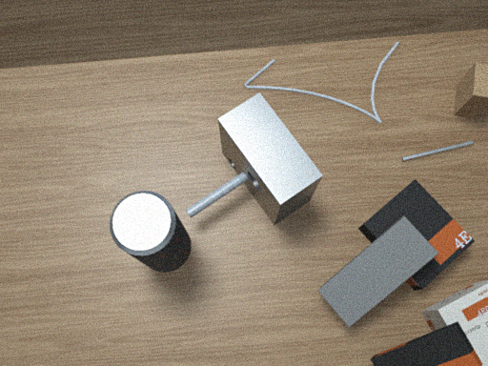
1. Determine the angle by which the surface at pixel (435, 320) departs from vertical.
0°.
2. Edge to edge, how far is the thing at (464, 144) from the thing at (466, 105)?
27 mm.
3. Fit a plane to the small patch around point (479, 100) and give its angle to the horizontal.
88°.
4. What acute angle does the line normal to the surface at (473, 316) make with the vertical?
0°.
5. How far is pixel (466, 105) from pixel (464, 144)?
43 mm.
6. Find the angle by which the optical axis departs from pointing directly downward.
16°.
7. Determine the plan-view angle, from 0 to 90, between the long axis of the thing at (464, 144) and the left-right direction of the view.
14°.
